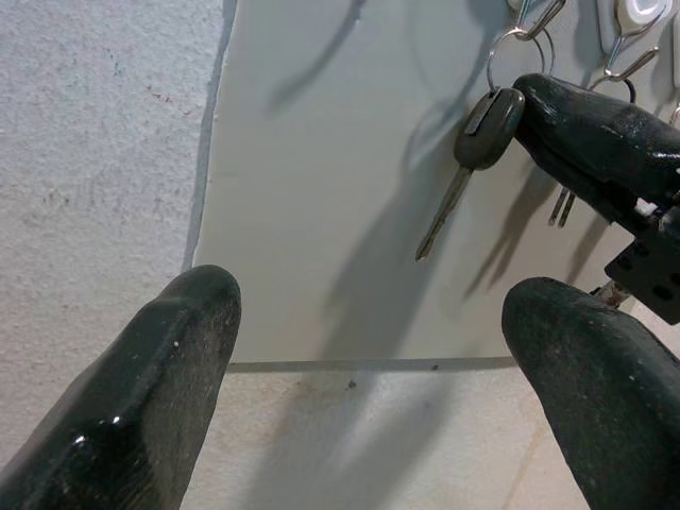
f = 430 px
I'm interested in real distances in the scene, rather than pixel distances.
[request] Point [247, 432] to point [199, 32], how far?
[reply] 7.3 inches
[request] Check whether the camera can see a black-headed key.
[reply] yes
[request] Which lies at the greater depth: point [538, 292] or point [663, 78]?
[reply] point [663, 78]
